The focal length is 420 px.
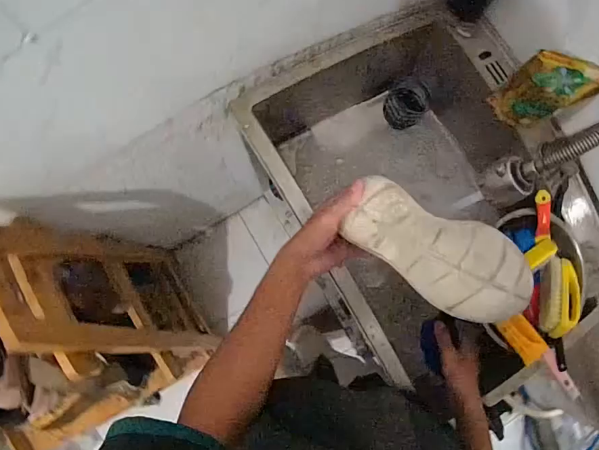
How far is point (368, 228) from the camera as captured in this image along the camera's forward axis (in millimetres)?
470

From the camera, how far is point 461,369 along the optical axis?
0.510 m

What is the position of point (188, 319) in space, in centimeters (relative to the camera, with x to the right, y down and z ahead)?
(-34.0, 28.3, 122.4)

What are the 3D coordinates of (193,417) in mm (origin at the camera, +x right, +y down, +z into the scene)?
(-104, 186, 367)

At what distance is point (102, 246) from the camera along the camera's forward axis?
778mm

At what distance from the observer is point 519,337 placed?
1.523 ft

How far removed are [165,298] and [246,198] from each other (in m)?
0.382

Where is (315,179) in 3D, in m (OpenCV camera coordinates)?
(0.030, -0.086, 0.779)

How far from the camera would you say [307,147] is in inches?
30.78

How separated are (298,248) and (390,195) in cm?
12.3

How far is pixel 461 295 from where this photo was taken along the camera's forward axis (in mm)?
396

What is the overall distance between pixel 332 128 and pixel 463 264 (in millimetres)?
453

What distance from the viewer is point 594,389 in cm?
77.6

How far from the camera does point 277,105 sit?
684mm

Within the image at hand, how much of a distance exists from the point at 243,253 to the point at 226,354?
911mm

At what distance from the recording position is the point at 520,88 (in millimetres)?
494
